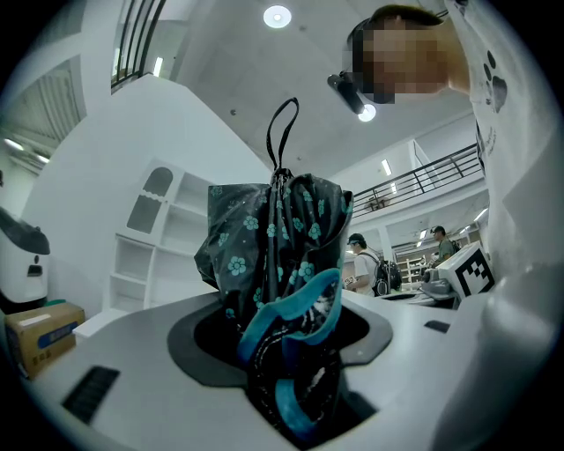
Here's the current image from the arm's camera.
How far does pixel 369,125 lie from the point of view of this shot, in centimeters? 269.0
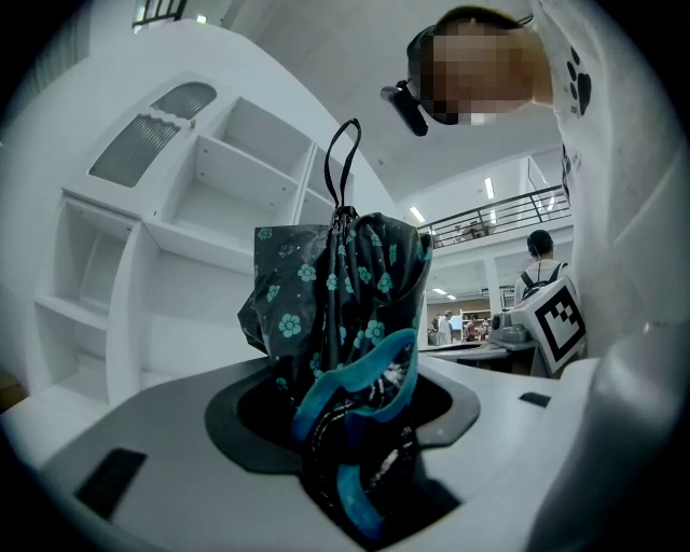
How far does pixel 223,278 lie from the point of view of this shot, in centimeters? 56.7
